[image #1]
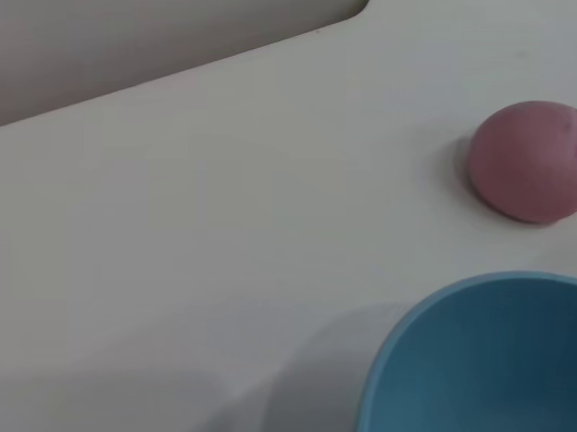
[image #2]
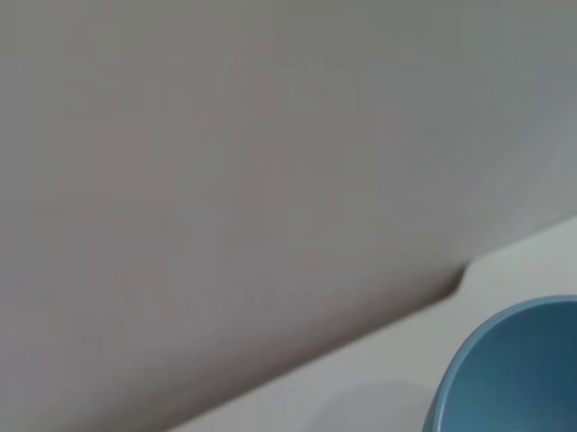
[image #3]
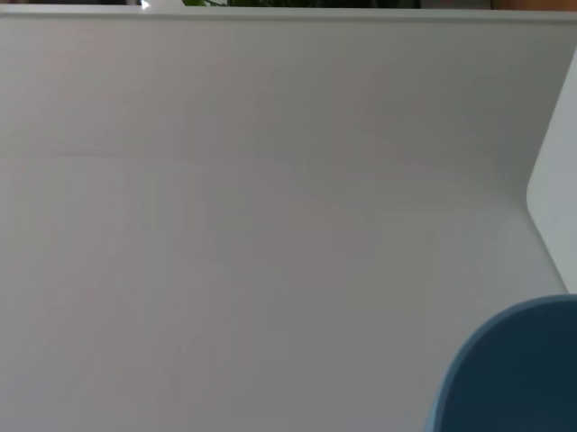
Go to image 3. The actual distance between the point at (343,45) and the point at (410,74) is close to 6.3 inches.
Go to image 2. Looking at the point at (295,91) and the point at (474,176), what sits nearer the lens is the point at (295,91).
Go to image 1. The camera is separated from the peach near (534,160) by 12.8 inches.
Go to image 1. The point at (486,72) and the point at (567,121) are 4.1 inches apart.
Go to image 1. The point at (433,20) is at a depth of 17.7 inches.
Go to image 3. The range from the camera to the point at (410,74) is 37.1 inches.
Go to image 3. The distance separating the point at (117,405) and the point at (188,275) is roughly 6.2 inches.
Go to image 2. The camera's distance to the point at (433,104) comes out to 12.8 inches.
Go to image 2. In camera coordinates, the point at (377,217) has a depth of 14.5 inches.
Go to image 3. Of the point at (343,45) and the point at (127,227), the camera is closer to the point at (127,227).
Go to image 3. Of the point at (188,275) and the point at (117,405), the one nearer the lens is the point at (117,405).
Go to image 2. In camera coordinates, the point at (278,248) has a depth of 13.0 inches.
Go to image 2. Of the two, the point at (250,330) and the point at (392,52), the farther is the point at (250,330).
